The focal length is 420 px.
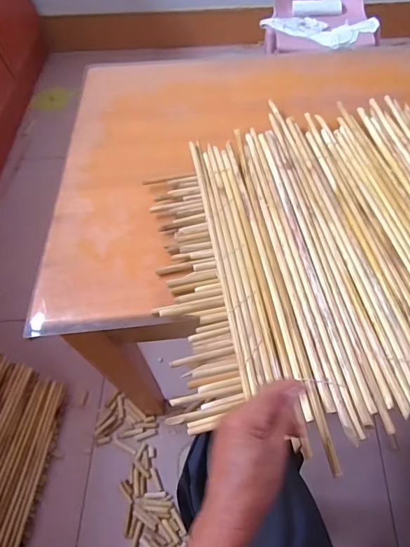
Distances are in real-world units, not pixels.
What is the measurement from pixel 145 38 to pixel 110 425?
56.88 inches

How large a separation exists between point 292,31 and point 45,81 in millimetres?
904

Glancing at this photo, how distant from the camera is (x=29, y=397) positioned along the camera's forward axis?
911 mm

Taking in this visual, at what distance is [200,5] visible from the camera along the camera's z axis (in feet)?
5.590

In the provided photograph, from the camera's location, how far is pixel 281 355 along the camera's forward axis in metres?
0.472

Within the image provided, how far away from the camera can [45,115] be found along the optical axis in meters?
1.494

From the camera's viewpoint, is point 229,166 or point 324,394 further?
point 229,166

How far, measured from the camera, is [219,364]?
1.604 ft

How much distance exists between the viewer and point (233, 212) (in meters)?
0.607

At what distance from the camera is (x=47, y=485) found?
874 millimetres

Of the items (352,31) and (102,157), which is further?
(352,31)

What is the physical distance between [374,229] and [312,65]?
45.7 cm

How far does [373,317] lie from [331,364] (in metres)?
0.082

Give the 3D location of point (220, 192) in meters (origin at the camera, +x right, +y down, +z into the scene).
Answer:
(0.031, -0.114, 0.633)

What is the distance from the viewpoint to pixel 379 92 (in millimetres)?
773

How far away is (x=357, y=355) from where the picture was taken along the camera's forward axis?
1.485 feet

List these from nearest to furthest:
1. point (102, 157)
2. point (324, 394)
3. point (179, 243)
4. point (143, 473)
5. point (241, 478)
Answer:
point (241, 478)
point (324, 394)
point (179, 243)
point (102, 157)
point (143, 473)

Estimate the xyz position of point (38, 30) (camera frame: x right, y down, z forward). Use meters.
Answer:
(-0.527, -0.817, 1.668)

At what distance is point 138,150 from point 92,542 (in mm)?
707

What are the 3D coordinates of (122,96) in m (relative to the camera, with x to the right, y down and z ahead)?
(-0.130, -0.306, 0.821)

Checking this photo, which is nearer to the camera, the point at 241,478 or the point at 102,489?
the point at 241,478

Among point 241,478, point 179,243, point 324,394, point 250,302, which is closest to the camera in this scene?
point 241,478

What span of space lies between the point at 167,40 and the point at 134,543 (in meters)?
1.665
